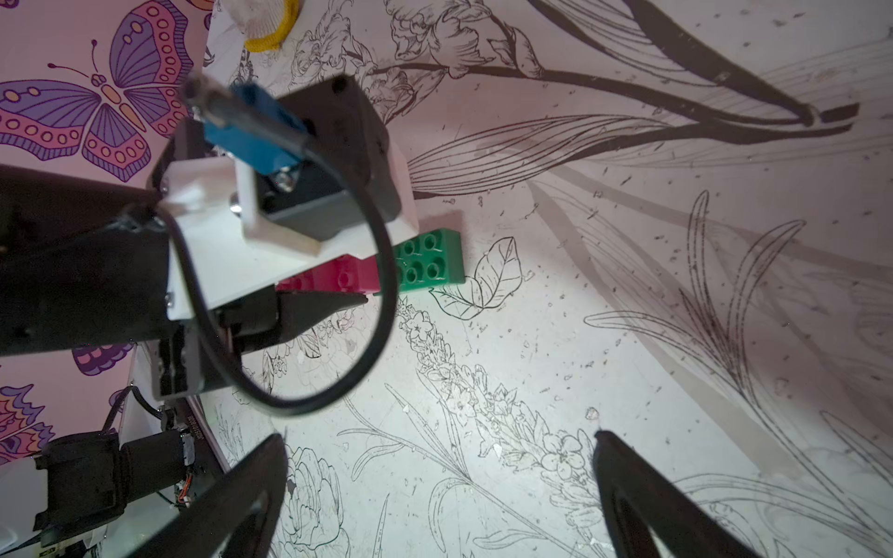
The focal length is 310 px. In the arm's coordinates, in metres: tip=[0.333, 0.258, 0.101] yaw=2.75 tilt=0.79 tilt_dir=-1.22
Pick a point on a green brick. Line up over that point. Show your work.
Green brick: pixel (429, 254)
Spot straight below the gripper: (536, 386)
Gap right in the image ≈ -0.058 m
Gap up in the image ≈ 0.069 m
Image right, in the arm's axes = (cos(yaw), sin(yaw)) = (cos(2.75), sin(2.75)) = (-0.924, 0.382)
Image up, in the arm's axes = (-sin(yaw), cos(yaw)) = (-0.382, -0.924)
Move = gap right × image right + gap up × image up = -0.058 × (-0.924, 0.382) + 0.069 × (-0.382, -0.924) = (0.027, -0.086) m
Goal = tip + move = (0.333, 0.258) + (0.027, -0.086) = (0.360, 0.172) m
Length of the move = √(0.027² + (-0.086)²) = 0.090 m
Lined up before the move (within 0.02 m)? 0.090 ≥ 0.02, so no
